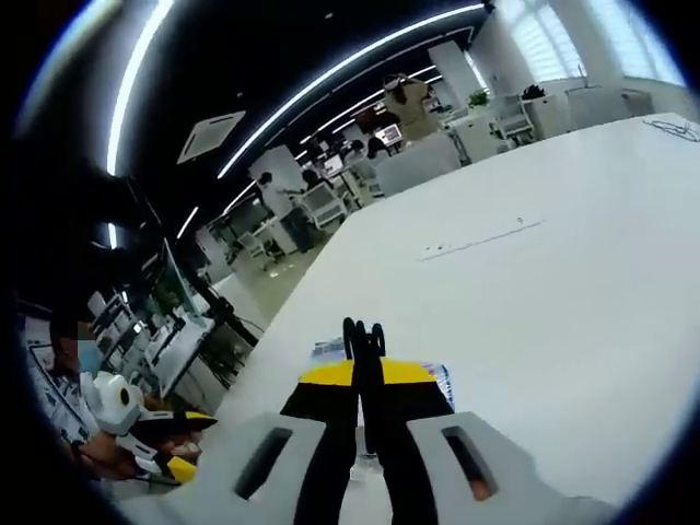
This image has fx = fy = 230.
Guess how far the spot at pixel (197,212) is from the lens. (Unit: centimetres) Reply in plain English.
From the lens, the spot at pixel (197,212) is about 444.2 centimeters away.
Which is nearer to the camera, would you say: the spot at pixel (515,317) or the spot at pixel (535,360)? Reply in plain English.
Looking at the spot at pixel (515,317) and the spot at pixel (535,360), what sits nearer the lens is the spot at pixel (535,360).
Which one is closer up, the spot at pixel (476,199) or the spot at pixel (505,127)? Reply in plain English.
In this photo, of the spot at pixel (476,199) and the spot at pixel (505,127), the one closer to the camera is the spot at pixel (476,199).
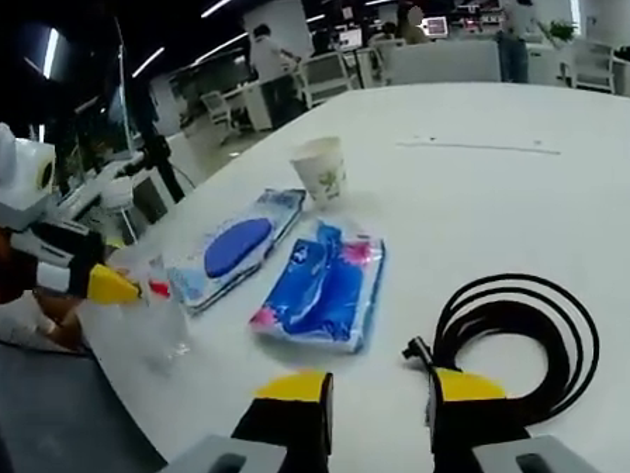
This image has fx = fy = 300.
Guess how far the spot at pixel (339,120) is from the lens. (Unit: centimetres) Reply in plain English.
From the lens, the spot at pixel (339,120) is about 76.3 centimeters away.
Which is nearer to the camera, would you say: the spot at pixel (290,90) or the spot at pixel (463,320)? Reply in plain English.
Looking at the spot at pixel (290,90) and the spot at pixel (463,320), what sits nearer the lens is the spot at pixel (463,320).
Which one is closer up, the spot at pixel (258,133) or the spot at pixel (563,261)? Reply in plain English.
In this photo, of the spot at pixel (258,133) and the spot at pixel (563,261), the one closer to the camera is the spot at pixel (563,261).
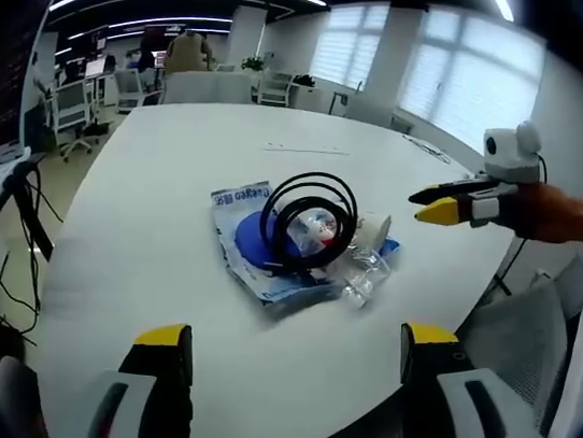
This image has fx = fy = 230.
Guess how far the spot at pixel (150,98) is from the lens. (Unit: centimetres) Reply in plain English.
From the lens, the spot at pixel (150,98) is about 199.5 centimeters away.
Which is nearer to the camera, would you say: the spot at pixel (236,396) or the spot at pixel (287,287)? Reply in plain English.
Looking at the spot at pixel (236,396) and the spot at pixel (287,287), what sits nearer the lens is the spot at pixel (236,396).
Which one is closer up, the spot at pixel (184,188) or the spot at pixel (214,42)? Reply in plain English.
In this photo, of the spot at pixel (184,188) and the spot at pixel (214,42), the one closer to the camera is the spot at pixel (184,188).
